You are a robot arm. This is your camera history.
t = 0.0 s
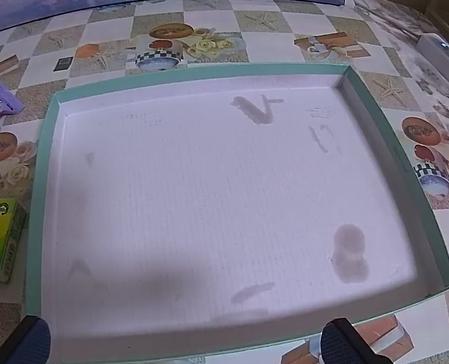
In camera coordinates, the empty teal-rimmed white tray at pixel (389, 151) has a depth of 26.5 cm.
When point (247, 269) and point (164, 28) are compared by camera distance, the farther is point (164, 28).
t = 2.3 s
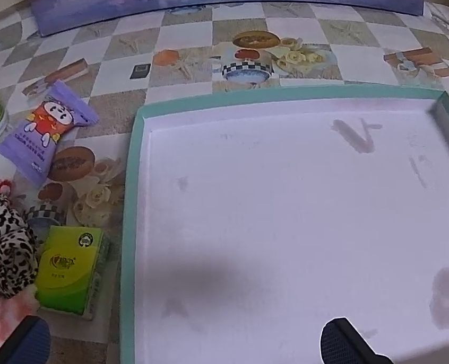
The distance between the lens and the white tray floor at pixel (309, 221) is 22.6 cm.
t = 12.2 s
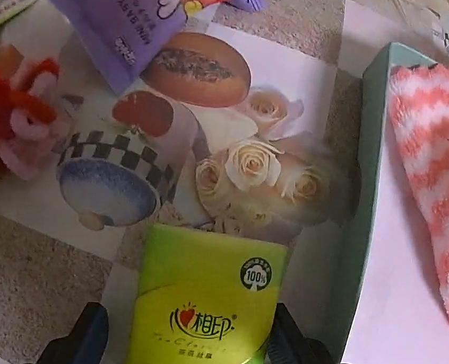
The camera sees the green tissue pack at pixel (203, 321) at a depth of 9.3 cm.
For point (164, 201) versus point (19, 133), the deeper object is point (164, 201).
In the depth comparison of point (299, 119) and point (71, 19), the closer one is point (71, 19).
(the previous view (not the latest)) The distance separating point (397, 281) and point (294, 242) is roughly 8.0 cm.
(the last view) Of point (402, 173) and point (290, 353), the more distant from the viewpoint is point (402, 173).
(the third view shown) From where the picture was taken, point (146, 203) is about 12.5 cm away.
